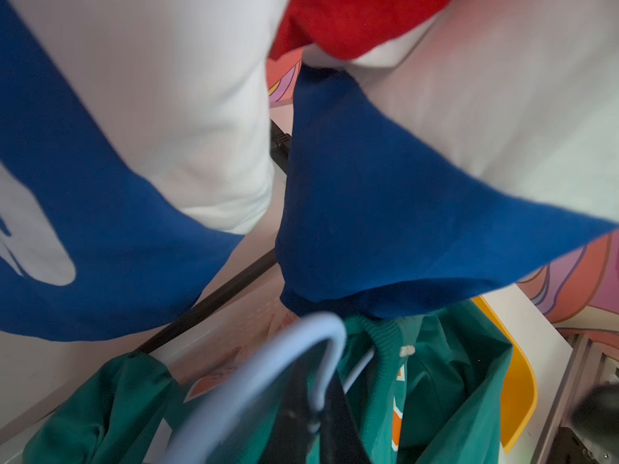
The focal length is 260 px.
Seen from the camera, the point at (34, 183) lies at a depth of 74mm.
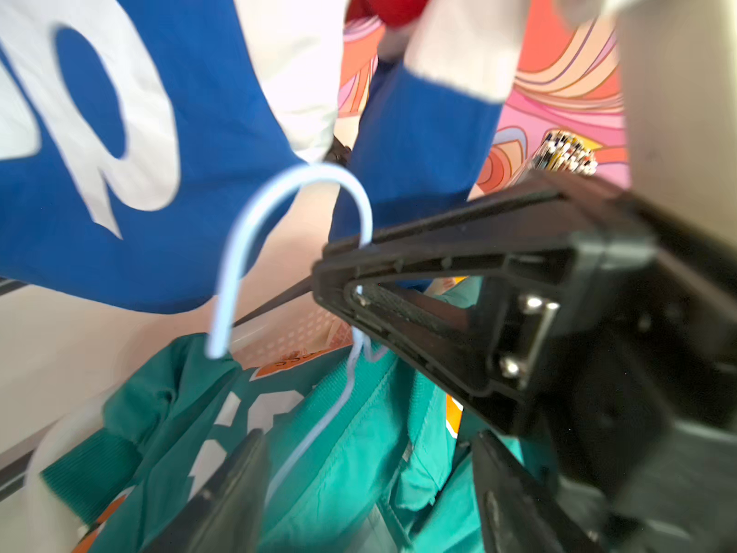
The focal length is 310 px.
Seen from the camera, the point at (522, 523) lies at a depth of 67mm.
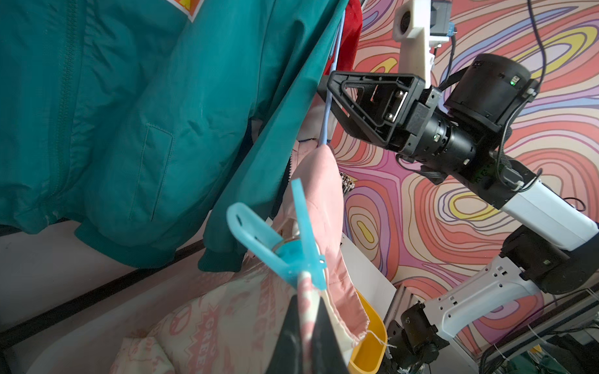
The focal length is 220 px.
Seen from the camera, the point at (125, 160) lies at a depth of 229mm.
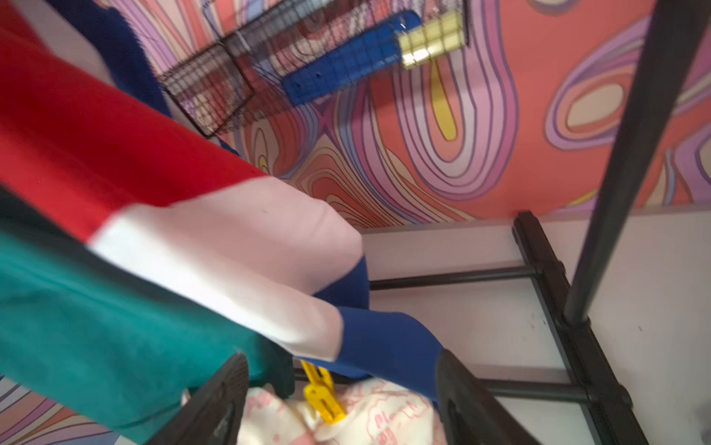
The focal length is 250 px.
Seen from the camera, the point at (303, 161) lies at a depth of 611mm.
